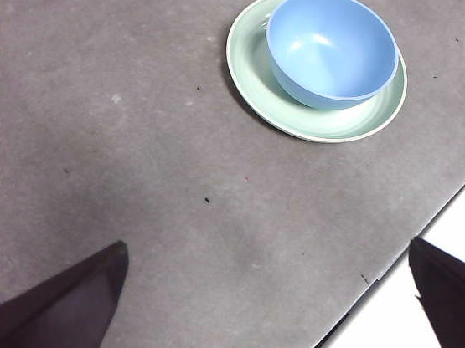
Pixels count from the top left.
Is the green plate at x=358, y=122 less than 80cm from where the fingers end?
yes
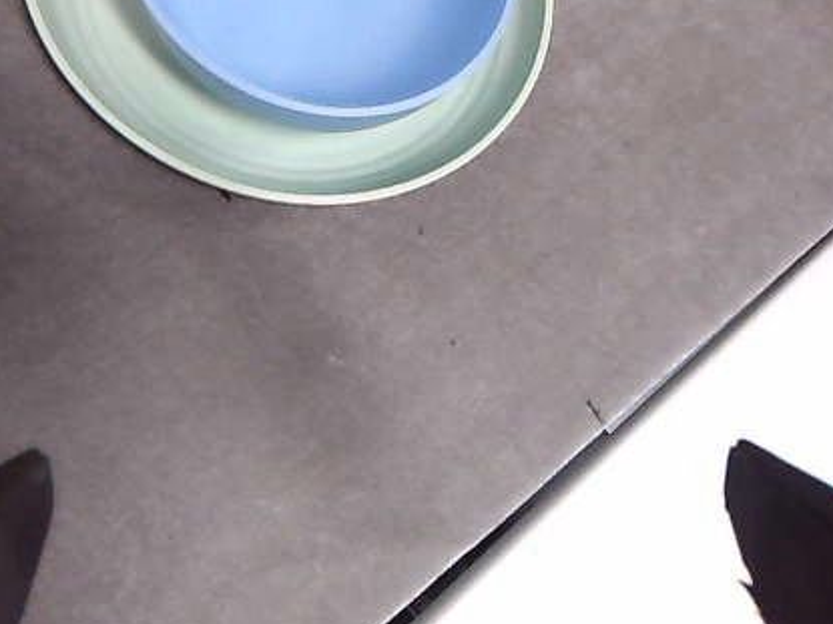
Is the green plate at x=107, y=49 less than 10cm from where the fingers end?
no
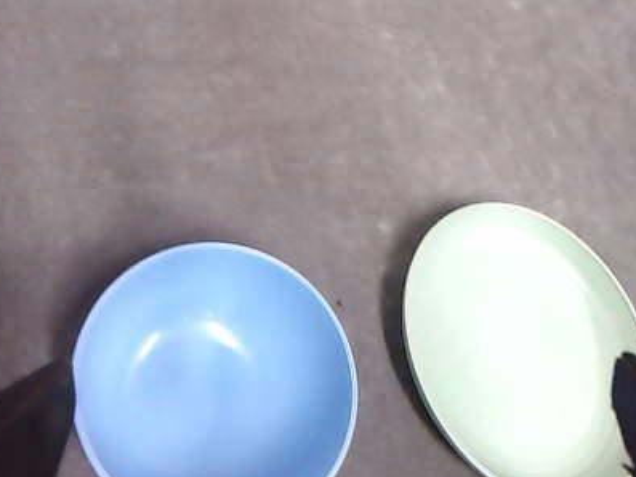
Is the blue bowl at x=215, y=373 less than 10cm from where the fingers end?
no
